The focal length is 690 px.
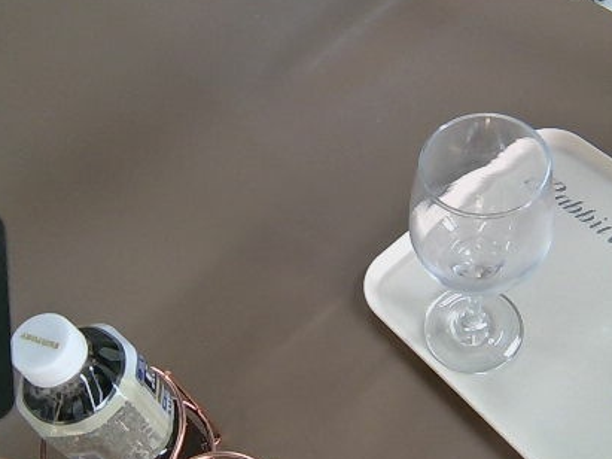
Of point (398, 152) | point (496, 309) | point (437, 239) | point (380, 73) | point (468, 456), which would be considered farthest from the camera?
point (380, 73)

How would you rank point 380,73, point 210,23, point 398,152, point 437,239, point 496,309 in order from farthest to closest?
1. point 210,23
2. point 380,73
3. point 398,152
4. point 496,309
5. point 437,239

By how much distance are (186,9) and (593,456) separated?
580 millimetres

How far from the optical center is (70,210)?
626mm

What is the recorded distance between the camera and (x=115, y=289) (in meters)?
0.573

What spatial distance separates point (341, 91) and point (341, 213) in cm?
13.5

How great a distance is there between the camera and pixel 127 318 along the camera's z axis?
555 millimetres

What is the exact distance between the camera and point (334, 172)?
0.597m

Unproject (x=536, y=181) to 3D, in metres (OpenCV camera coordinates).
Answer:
(0.113, -0.024, 0.338)

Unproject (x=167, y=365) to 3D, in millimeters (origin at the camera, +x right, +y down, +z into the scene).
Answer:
(-106, 105, 526)

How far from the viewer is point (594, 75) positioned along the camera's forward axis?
599 mm

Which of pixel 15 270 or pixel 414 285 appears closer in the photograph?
pixel 414 285

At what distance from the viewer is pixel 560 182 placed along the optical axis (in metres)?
0.548

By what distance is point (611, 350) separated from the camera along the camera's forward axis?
0.469 metres

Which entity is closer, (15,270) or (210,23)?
(15,270)

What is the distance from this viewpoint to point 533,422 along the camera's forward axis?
0.453 metres

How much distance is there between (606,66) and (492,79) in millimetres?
97

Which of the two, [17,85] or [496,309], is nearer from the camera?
[496,309]

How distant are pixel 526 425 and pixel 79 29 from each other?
60.5 centimetres

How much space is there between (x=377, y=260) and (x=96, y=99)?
0.348 m

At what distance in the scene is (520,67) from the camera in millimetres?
620

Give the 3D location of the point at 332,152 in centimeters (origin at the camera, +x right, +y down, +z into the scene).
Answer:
(2.4, -6.7, 60.8)

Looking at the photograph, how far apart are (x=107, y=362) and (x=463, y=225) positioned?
0.183 metres
